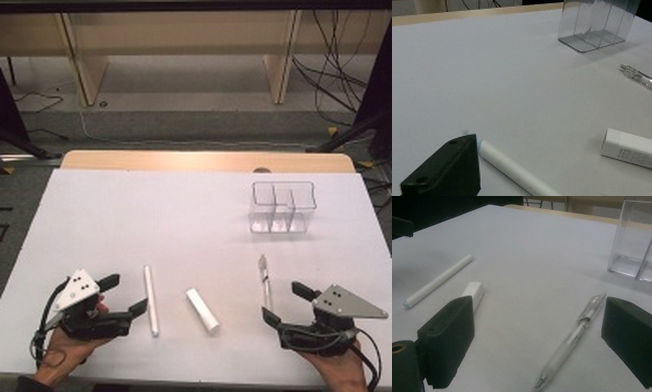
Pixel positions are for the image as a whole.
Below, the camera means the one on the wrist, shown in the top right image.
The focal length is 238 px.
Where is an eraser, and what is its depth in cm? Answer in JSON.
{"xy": [630, 148], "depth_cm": 20.1}
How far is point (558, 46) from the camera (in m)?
0.38
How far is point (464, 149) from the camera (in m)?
0.09
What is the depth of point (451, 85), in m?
0.26
